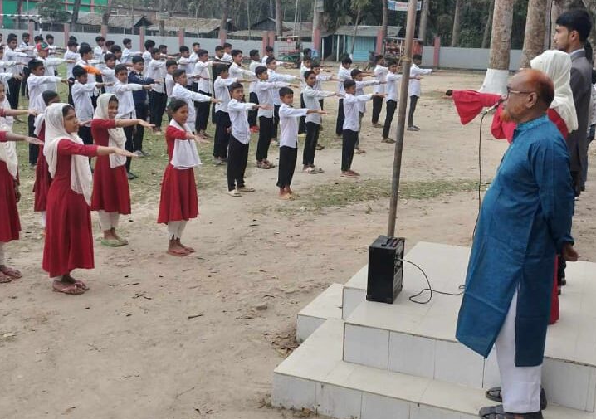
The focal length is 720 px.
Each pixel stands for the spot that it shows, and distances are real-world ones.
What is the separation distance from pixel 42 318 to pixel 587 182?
295 inches

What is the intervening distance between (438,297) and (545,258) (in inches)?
55.2

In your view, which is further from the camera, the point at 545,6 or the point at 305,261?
the point at 545,6

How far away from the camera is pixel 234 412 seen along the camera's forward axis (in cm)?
410

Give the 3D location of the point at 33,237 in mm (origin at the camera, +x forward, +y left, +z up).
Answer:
(7732, 2817, -299)

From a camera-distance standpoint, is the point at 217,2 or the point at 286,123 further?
the point at 217,2

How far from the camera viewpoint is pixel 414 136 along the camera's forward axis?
48.5 ft

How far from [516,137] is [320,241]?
436cm

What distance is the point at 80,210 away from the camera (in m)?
5.83

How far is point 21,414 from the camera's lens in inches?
161

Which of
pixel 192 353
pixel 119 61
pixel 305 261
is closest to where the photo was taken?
pixel 192 353

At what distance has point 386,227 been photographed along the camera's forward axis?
8.03 metres

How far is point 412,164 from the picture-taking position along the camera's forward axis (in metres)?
12.0

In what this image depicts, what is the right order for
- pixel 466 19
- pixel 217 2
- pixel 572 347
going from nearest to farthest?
1. pixel 572 347
2. pixel 466 19
3. pixel 217 2

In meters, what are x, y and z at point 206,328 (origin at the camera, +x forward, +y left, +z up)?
(5.32, 0.67, -0.87)

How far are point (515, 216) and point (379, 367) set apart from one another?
53.5 inches

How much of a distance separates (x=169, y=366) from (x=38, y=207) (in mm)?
3837

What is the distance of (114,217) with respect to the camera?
7.51 meters

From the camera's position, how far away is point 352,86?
11288 mm

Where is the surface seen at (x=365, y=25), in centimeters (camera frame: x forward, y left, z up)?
(3961, -377, 1028)

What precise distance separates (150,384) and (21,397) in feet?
2.42

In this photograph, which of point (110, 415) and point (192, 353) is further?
point (192, 353)

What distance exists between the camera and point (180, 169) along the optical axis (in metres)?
6.97
